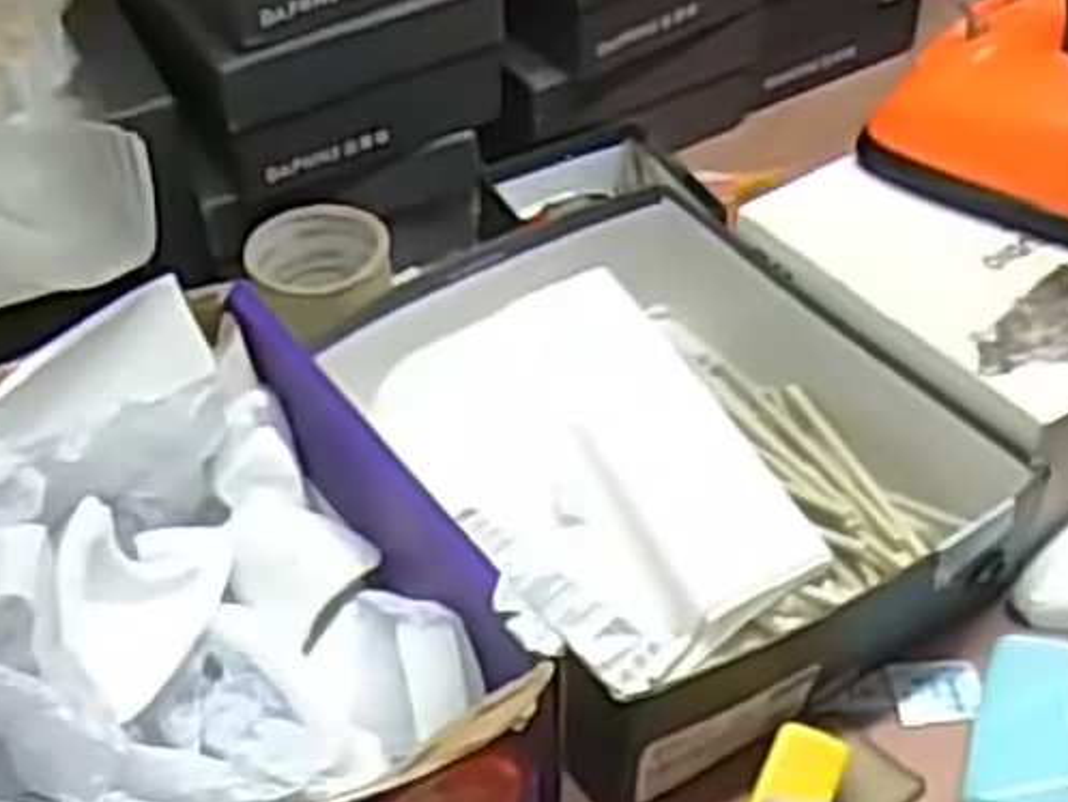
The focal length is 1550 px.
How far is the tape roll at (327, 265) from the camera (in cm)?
92.1
